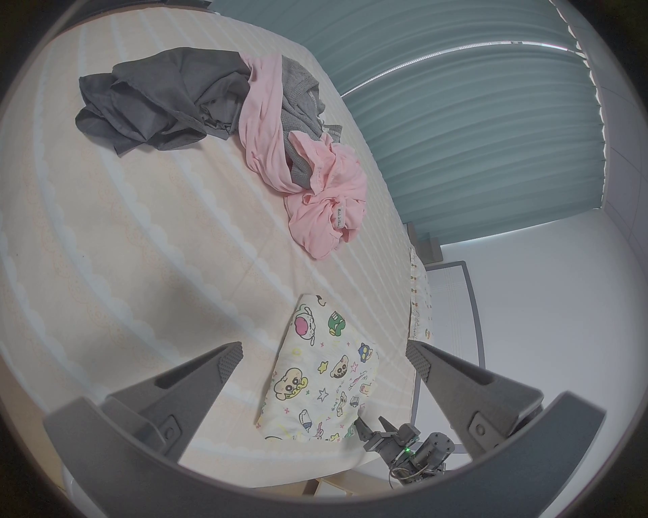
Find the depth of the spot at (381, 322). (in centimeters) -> 56.2 cm
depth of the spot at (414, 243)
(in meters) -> 1.560 m
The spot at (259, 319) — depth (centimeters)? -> 22.1 cm
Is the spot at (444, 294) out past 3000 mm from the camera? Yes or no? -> no
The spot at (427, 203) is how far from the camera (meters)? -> 1.403 m
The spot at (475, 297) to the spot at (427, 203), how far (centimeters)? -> 90.8 cm
